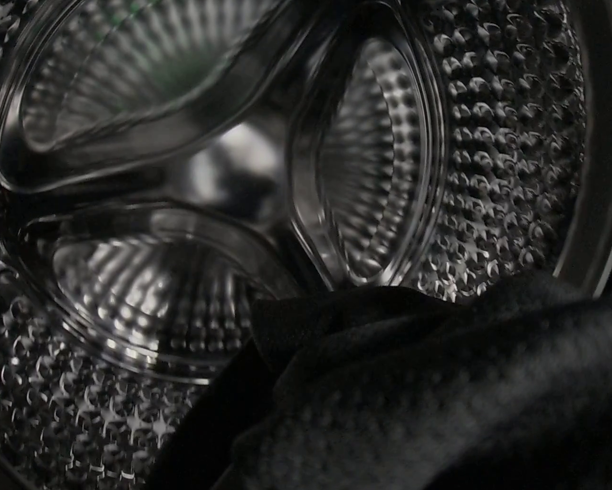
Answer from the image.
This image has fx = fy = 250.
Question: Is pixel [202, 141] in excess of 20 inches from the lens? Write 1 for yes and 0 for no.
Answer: 0

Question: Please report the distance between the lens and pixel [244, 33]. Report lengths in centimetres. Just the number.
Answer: 16.9

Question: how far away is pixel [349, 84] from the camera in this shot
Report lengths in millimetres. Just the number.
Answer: 219

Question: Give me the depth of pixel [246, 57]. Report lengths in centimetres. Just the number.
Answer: 17.0

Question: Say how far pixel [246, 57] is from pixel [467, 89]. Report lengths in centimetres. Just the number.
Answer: 23.0

